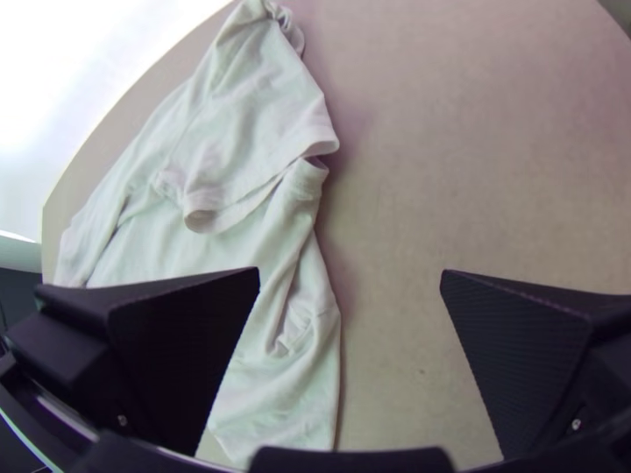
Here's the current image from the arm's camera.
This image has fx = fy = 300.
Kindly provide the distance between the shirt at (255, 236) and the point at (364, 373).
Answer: ~0.132 m
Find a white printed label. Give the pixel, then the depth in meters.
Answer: Not in this picture
